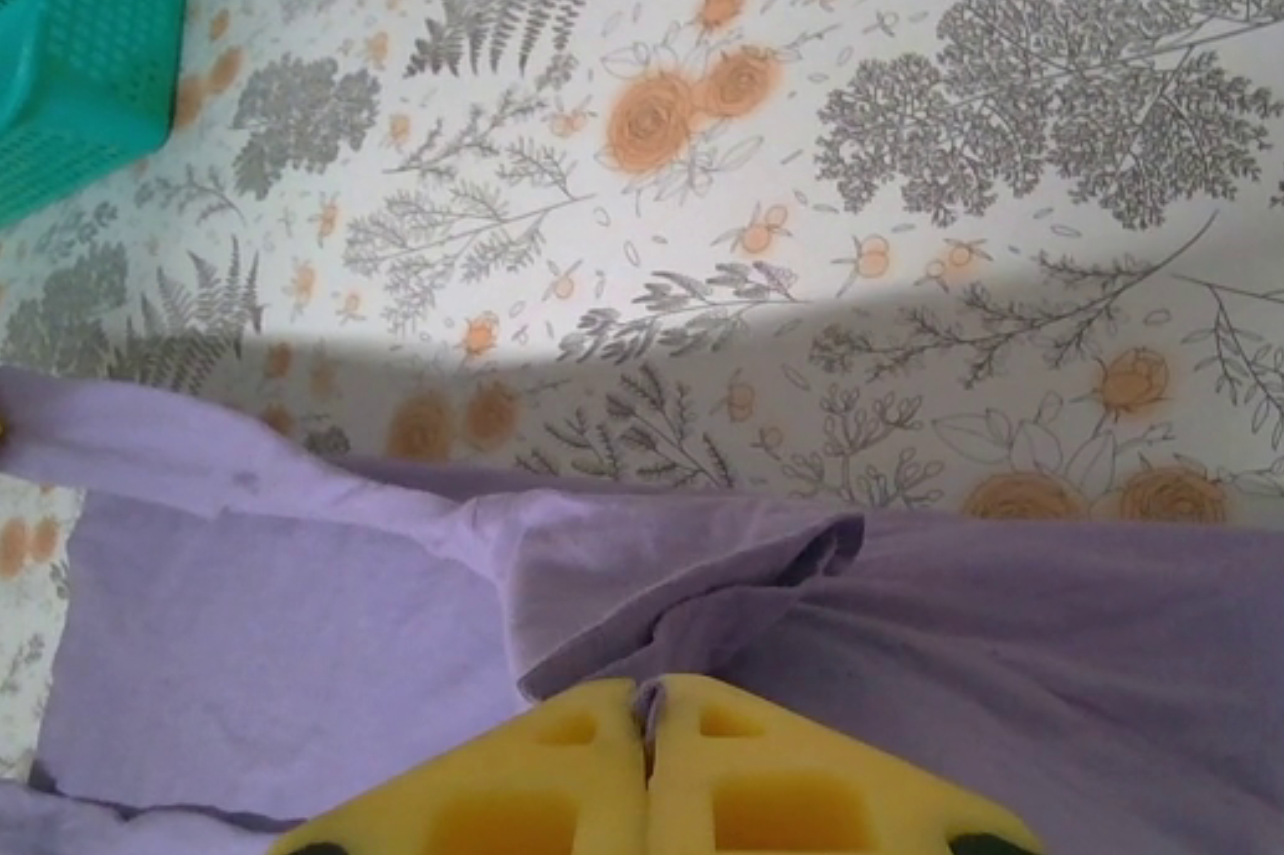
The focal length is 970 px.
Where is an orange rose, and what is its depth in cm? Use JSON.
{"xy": [1009, 495], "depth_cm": 29.7}
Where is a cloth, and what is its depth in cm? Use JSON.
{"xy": [296, 625], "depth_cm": 45.4}
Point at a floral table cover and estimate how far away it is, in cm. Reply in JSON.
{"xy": [766, 128], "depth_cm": 37.5}
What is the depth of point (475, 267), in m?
0.443
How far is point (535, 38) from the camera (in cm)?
45.4
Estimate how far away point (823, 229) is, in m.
0.352
